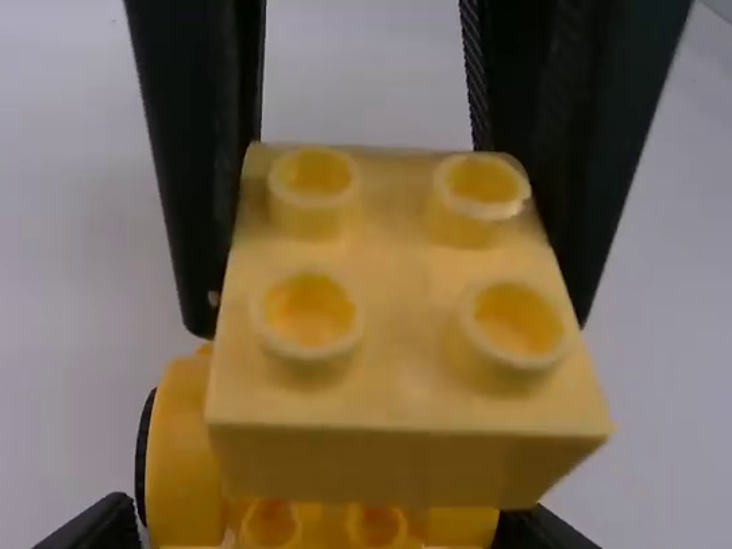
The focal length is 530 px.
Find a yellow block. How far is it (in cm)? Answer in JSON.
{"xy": [403, 364], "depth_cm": 4.6}
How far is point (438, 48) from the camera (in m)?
0.249
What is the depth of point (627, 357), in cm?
13.4
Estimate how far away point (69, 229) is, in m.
0.155
